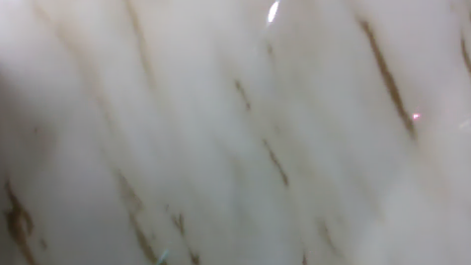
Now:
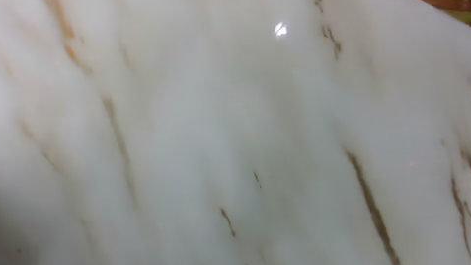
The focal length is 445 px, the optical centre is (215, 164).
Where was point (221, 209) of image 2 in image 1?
[238, 86]
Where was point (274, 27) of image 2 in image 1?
out of view
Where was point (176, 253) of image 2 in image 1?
[193, 131]
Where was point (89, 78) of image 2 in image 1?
out of view
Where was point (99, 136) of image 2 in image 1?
[114, 18]
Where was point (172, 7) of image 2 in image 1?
out of view
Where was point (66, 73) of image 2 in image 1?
out of view
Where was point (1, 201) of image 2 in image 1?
[18, 83]
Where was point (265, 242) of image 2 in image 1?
[282, 117]
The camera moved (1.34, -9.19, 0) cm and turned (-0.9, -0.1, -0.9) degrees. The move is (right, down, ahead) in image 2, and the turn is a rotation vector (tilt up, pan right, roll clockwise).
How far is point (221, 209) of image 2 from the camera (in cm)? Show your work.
Match in image 1: (238, 86)
Lens distortion: small
With the camera's turn undone = (238, 86) rotated by (0.9, 0.1, 0.9) degrees = (240, 79)
Disparity in y = 79 − 209 = -130 px
Pixels from centre = 79 − 164 = -85 px
Depth = (focal length × move down − pixels from centre × move ahead) / disparity = (445 × (-9.19) − (-85) × 0) / (-130) = (-4089.55 − 0) / (-130) = -4089.55 / (-130) = 31.5 cm
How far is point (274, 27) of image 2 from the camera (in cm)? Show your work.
Match in image 1: out of view, so can't triangulate
Depth by eye ≈ 31.8 cm
